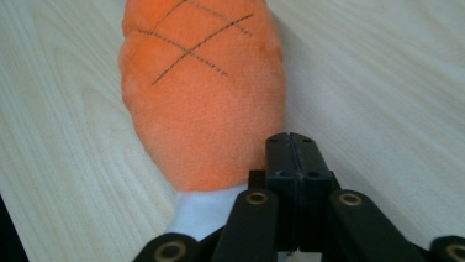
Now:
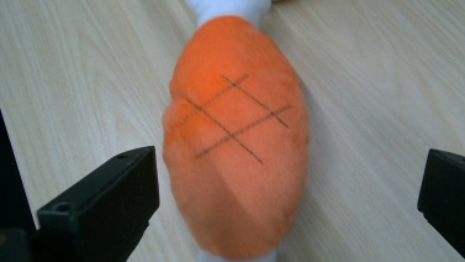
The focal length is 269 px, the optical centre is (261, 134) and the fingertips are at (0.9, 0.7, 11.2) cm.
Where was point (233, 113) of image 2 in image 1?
[187, 29]
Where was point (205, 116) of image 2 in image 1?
[157, 38]
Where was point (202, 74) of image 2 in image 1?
out of view
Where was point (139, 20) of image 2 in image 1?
out of view
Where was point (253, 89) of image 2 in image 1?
[206, 1]
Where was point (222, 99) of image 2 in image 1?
[173, 16]
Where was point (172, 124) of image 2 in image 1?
[125, 59]
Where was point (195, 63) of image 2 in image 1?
out of view
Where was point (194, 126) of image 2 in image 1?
[146, 52]
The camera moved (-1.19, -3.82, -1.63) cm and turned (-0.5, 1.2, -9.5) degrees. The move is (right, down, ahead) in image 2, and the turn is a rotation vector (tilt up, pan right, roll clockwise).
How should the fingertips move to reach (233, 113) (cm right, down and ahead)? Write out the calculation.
In image 1: (187, 29)
Lens distortion: small
With the camera's turn undone = (187, 29) rotated by (0.5, -1.2, 9.5) degrees = (199, 14)
Disparity in y = 14 − 113 = -99 px
Pixels from centre = 14 − 134 = -120 px
Depth = (focal length × move down − pixels from centre × move ahead) ÷ disparity = (269 × (-3.82) − (-120) × (-1.63)) ÷ (-99) = (-1027.58 − 195.6) ÷ (-99) = -1223.18 ÷ (-99) = 12.4 cm
Right of the camera = (x − centre x) × depth ÷ focal length = (233 − 261) × 12.4 ÷ 269 = -1.3 cm
Down from the camera = (y − centre y) × depth ÷ focal length = (113 − 134) × 12.4 ÷ 269 = -1.0 cm
Offset = (right, down, depth) − fingertips = (-1.3, -1.0, 12.4) − (0.9, 0.7, 11.2) = (-2.2, -1.7, 1.2) cm
If I closed now, would that point be between the fingertips? no
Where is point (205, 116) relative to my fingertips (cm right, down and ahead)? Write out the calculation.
In image 1: (157, 38)
Lens distortion: small
With the camera's turn undone = (157, 38) rotated by (0.5, -1.2, 9.5) degrees = (168, 18)
Disparity in y = 18 − 116 = -98 px
Pixels from centre = 18 − 134 = -116 px
Depth = (focal length × move down − pixels from centre × move ahead) ÷ disparity = (269 × (-3.82) − (-116) × (-1.63)) ÷ (-98) = (-1027.58 − 189.08) ÷ (-98) = -1216.66 ÷ (-98) = 12.4 cm
Right of the camera = (x − centre x) × depth ÷ focal length = (205 − 261) × 12.4 ÷ 269 = -2.6 cm
Down from the camera = (y − centre y) × depth ÷ focal length = (116 − 134) × 12.4 ÷ 269 = -0.8 cm
Offset = (right, down, depth) − fingertips = (-2.6, -0.8, 12.4) − (0.9, 0.7, 11.2) = (-3.5, -1.5, 1.2) cm
If I closed now, would that point be between the fingertips? no
